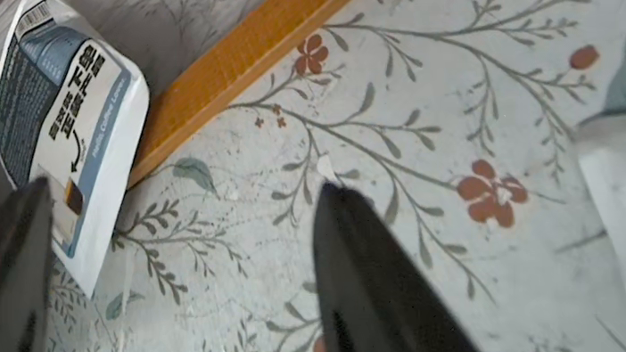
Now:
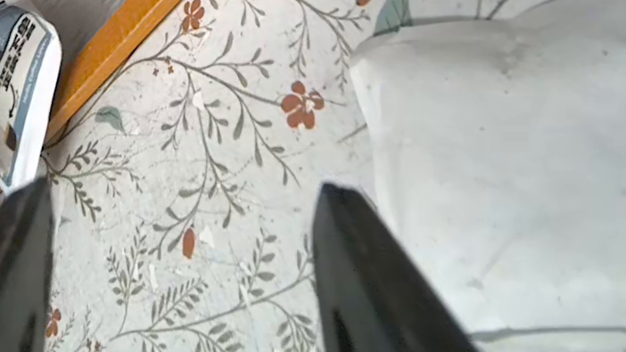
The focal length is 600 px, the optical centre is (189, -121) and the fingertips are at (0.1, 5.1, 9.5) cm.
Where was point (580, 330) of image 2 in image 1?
out of view
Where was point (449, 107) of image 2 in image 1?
out of view
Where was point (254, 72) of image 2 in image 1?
[411, 140]
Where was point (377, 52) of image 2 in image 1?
[624, 140]
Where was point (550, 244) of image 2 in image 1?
out of view
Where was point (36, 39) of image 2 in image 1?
[108, 77]
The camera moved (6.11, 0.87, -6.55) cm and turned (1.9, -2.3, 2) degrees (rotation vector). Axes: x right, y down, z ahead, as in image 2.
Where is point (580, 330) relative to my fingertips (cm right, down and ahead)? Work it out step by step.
In image 1: out of view, so can't triangulate
Depth by eye ~ 16.8 cm
Right of the camera ~ 11.0 cm
Down from the camera ~ 11.8 cm
From the fingertips = (right, down, depth) - fingertips = (11.0, 11.8, 16.8) - (0.1, 5.1, 9.5) = (10.9, 6.7, 7.3) cm
Is that point where the fingertips would close? no
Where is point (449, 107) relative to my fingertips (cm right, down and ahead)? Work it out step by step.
In image 1: out of view, so can't triangulate
Depth by eye ~ 19.6 cm
Right of the camera ~ 8.5 cm
Down from the camera ~ 7.0 cm
From the fingertips = (right, down, depth) - fingertips = (8.5, 7.0, 19.6) - (0.1, 5.1, 9.5) = (8.4, 1.9, 10.1) cm
Is that point where the fingertips would close? no
